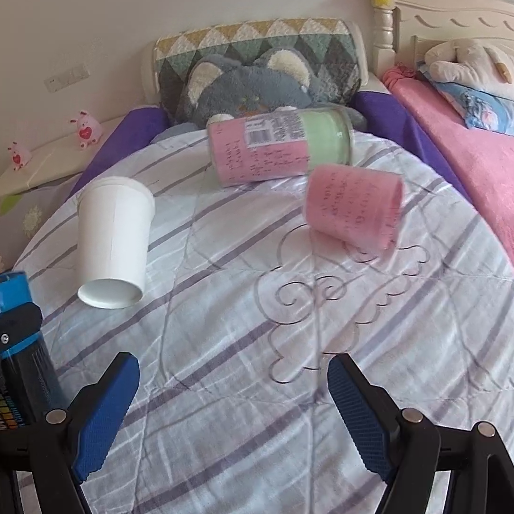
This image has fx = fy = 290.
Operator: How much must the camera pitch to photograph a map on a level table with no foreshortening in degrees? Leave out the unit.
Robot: 38
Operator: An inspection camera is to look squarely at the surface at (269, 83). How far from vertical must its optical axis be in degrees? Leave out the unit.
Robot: 51
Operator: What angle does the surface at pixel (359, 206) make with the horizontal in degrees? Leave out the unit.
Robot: 50
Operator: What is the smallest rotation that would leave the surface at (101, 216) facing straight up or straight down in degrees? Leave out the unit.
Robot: 17
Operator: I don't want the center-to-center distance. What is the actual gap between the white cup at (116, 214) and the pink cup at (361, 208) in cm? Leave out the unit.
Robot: 12
